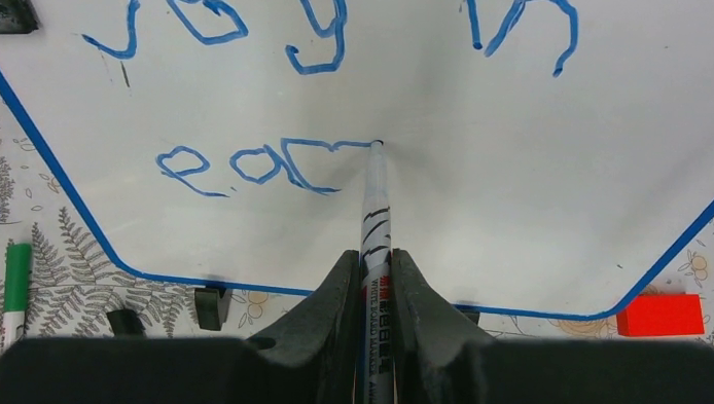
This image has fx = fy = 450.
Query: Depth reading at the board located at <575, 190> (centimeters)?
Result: Roughly 18.3cm.
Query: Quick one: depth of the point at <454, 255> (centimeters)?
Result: Roughly 22.7cm.
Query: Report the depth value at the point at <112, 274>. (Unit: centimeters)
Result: Roughly 29.2cm.
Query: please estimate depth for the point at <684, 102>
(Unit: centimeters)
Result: Roughly 14.7cm.
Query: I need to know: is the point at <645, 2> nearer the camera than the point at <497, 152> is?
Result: Yes.
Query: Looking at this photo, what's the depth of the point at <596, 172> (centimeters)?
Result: Roughly 17.4cm.
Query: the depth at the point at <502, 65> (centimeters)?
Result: Roughly 14.5cm.
